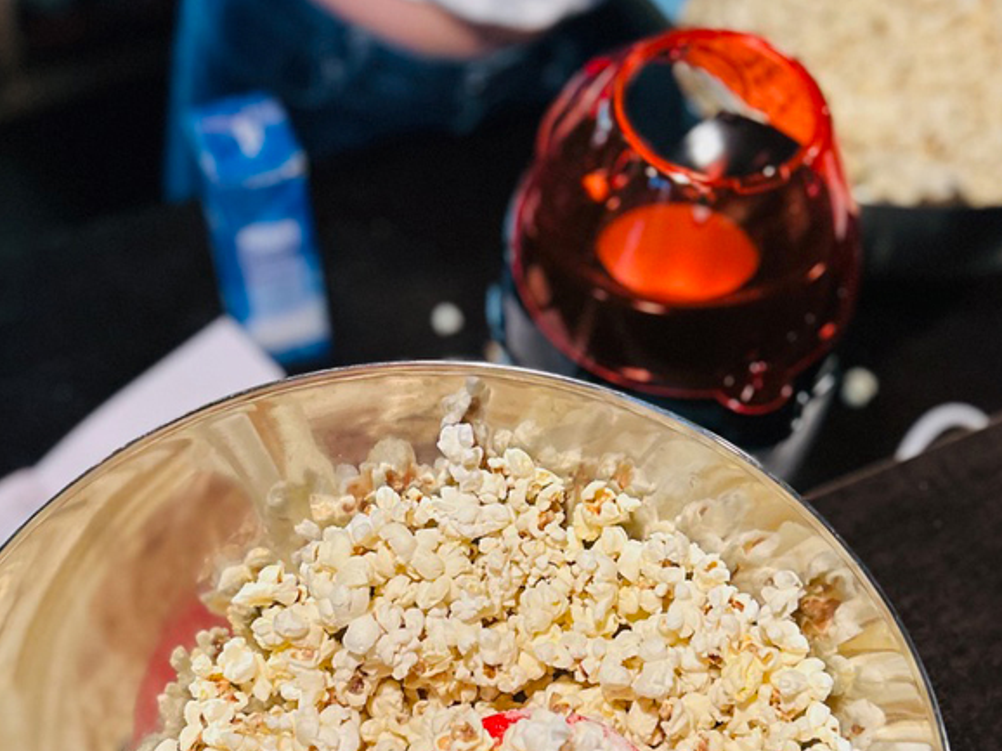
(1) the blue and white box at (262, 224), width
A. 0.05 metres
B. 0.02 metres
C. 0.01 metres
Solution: A
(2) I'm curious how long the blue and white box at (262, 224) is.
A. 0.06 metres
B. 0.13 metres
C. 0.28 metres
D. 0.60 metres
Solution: B
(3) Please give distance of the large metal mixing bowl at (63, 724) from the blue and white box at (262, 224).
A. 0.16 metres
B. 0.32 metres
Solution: B
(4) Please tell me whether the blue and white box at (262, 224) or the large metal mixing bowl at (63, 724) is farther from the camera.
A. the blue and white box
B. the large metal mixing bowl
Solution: A
